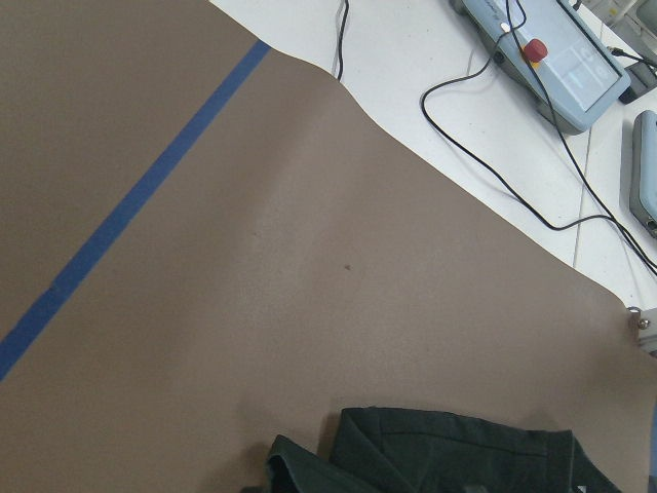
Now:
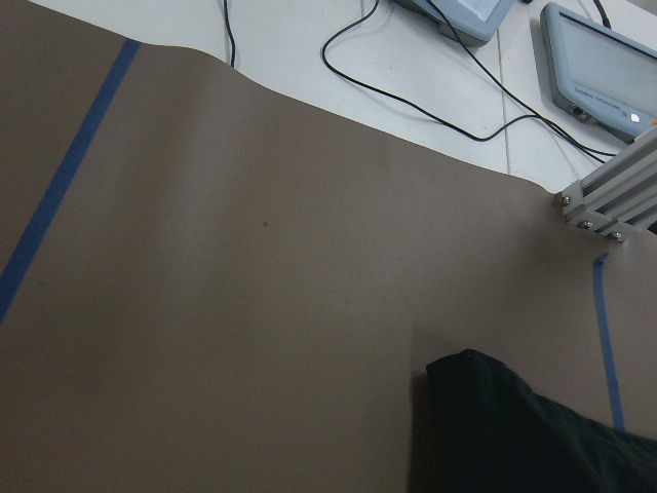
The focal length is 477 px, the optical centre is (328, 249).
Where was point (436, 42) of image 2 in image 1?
[532, 118]
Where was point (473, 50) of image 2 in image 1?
[566, 136]
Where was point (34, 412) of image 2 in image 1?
[74, 411]
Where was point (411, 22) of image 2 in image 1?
[512, 91]
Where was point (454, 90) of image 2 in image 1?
[538, 171]
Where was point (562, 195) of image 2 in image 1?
[640, 316]
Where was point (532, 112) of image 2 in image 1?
[608, 214]
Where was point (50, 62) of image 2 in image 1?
[181, 42]
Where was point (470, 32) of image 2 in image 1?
[569, 118]
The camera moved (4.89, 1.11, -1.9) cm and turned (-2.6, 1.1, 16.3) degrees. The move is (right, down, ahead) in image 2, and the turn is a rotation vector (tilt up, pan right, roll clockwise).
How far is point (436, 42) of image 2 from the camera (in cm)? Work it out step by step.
Same point in image 1: (532, 118)
Lens distortion: small
Without the rotation = (532, 118) rotated by (2.6, -1.1, -16.3) degrees = (476, 44)
Parallax in x = 476 - 436 = 40 px
Pixels from centre = 476 - 328 = 148 px
Depth = (focal length × move right - pixels from centre × move ahead) / parallax = (477 × 4.89 - 148 × (-1.9)) / 40 = (2332.53 - (-281.2)) / 40 = 2613.73 / 40 = 65.3 cm
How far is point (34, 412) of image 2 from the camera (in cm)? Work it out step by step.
Same point in image 1: (74, 411)
Lens distortion: small
Without the rotation = (74, 411) rotated by (2.6, -1.1, -16.3) degrees = (119, 454)
Parallax in x = 119 - 34 = 85 px
Pixels from centre = 119 - 328 = -209 px
Depth = (focal length × move right - pixels from centre × move ahead) / parallax = (477 × 4.89 - (-209) × (-1.9)) / 85 = (2332.53 - 397.1) / 85 = 1935.43 / 85 = 22.8 cm
